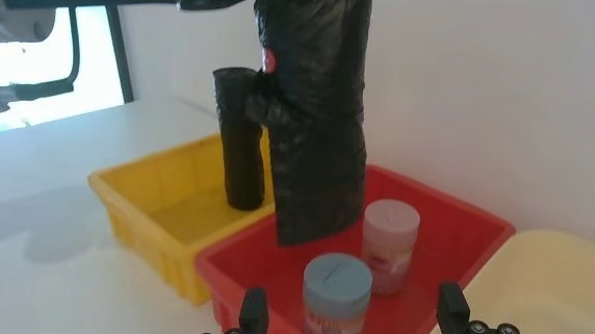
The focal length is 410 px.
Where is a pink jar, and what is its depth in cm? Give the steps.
Pixel: (391, 223)
Endpoints: (391, 200), (391, 293)
Size in the image = 293 - 200 = 93 px
Real size ≈ 8.9 cm
Depth = focal length · real size / size in the image = 410 · 8.9 / 93 = 39.2 cm
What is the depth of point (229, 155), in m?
0.457
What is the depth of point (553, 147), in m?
0.400
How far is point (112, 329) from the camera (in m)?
0.342
